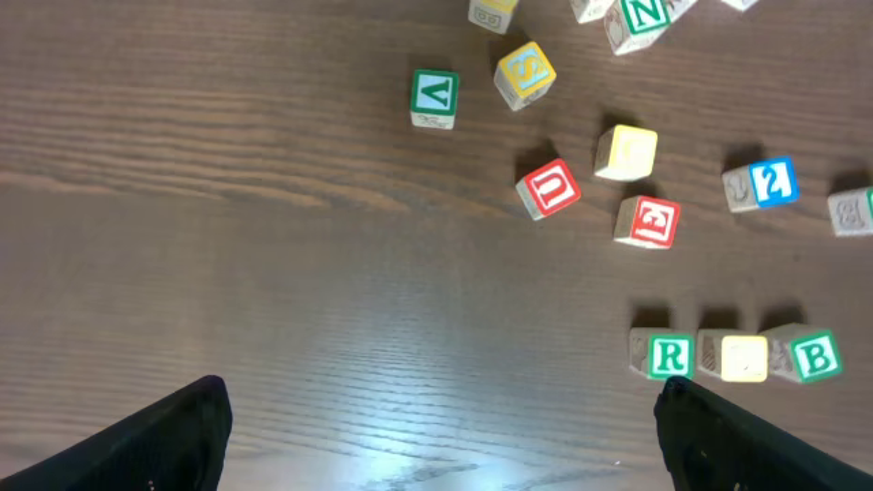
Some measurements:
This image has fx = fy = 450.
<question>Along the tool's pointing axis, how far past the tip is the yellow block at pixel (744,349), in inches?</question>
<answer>approximately 6.4 in</answer>
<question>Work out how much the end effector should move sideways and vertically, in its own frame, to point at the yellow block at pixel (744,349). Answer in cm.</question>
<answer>20.3 cm to the right; 11.8 cm down</answer>
